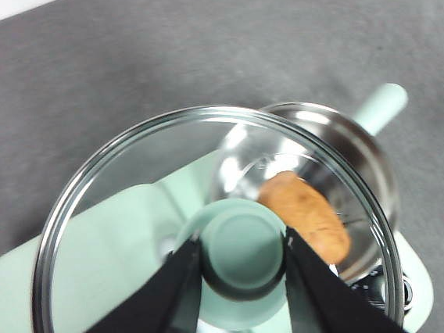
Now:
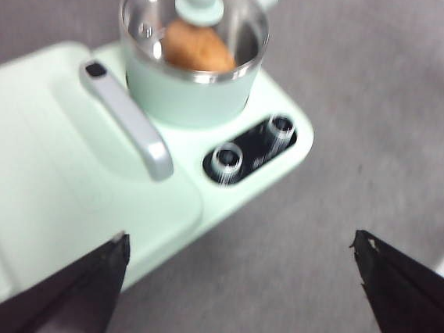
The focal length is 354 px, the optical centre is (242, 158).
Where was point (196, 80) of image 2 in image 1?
hidden
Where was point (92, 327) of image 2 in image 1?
on the gripper
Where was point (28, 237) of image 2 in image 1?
out of view
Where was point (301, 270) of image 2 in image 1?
out of view
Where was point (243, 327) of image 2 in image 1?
out of view
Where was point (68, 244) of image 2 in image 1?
out of view
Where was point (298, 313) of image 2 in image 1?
out of view
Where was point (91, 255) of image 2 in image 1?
on the gripper
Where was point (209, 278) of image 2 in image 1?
out of view
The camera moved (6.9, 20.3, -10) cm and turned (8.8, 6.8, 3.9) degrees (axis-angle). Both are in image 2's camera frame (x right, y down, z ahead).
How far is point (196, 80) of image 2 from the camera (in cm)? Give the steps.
In image 1: hidden, so can't triangulate
Depth by eye ≈ 34.8 cm
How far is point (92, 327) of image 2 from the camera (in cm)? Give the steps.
In image 1: it moves with the camera, so can't triangulate
Depth by eye ≈ 9.9 cm
